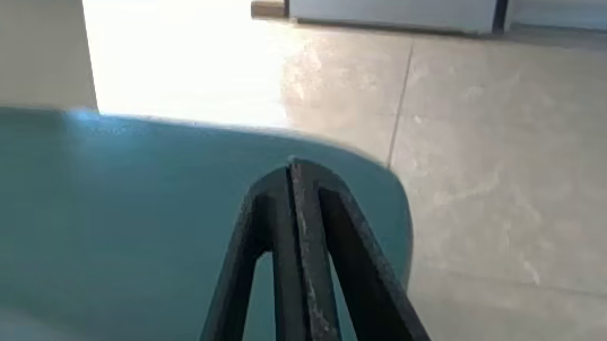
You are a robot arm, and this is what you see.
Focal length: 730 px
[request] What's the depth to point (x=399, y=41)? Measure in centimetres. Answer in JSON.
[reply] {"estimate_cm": 215.9}
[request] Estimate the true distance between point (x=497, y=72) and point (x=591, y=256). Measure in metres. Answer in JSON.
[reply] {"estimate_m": 0.756}
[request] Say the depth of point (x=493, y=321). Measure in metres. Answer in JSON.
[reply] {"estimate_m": 1.211}
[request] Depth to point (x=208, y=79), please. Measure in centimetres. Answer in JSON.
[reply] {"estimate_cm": 192.8}
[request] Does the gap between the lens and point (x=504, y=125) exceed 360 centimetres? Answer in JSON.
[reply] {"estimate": false}
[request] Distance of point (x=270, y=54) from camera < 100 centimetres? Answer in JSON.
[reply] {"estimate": false}
